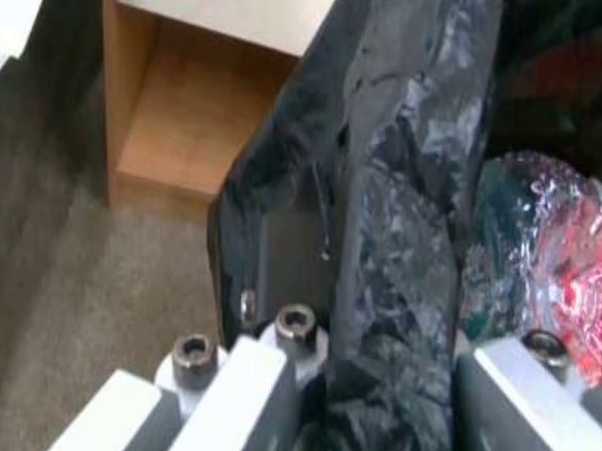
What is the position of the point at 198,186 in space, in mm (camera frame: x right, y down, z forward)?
(-138, -40, 674)

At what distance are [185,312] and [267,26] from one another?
31.1 cm

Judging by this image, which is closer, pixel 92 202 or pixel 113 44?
pixel 113 44

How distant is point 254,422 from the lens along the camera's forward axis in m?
0.07

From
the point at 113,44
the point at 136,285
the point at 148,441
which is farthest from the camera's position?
the point at 136,285

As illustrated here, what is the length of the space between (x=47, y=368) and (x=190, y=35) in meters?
0.42

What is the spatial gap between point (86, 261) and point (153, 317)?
0.10 meters

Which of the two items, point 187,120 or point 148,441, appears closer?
point 148,441

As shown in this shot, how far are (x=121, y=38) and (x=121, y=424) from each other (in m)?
0.53

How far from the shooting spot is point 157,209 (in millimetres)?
709

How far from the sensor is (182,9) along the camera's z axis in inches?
19.31

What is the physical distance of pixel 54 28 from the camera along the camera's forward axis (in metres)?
0.81

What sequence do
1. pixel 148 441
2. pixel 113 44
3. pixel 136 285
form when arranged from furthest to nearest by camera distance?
pixel 136 285 > pixel 113 44 > pixel 148 441

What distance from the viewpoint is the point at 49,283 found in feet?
2.06

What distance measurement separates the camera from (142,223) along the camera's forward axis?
70.1cm

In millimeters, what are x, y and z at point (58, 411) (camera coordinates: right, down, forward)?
(-277, 159, 569)

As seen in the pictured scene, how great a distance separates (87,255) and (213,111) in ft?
0.76

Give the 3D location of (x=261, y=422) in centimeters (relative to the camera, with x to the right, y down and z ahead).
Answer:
(-0.6, 2.2, 7.5)

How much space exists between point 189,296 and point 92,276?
0.412 ft

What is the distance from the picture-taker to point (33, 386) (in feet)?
1.88

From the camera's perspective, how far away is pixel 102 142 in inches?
29.08

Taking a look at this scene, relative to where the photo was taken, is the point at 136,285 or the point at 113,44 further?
the point at 136,285

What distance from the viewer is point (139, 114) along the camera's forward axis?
27.43 inches
